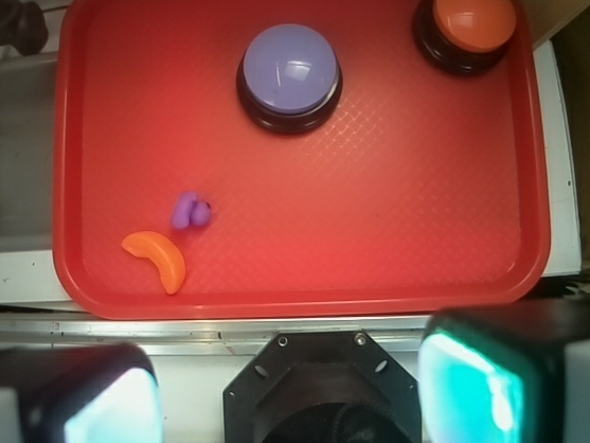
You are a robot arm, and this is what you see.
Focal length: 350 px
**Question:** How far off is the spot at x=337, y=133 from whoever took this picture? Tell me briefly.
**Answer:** The depth of the spot at x=337, y=133 is 30.2 centimeters.

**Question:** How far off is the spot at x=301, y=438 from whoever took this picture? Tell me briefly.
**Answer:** The depth of the spot at x=301, y=438 is 18.9 centimeters.

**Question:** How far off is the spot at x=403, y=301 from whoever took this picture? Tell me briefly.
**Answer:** The depth of the spot at x=403, y=301 is 27.8 centimeters.

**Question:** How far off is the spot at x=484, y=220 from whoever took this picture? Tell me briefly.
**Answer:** The depth of the spot at x=484, y=220 is 29.8 centimeters.

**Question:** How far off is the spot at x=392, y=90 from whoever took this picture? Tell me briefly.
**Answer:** The depth of the spot at x=392, y=90 is 30.7 centimeters.

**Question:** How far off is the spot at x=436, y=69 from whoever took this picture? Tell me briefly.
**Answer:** The depth of the spot at x=436, y=69 is 31.1 centimeters.

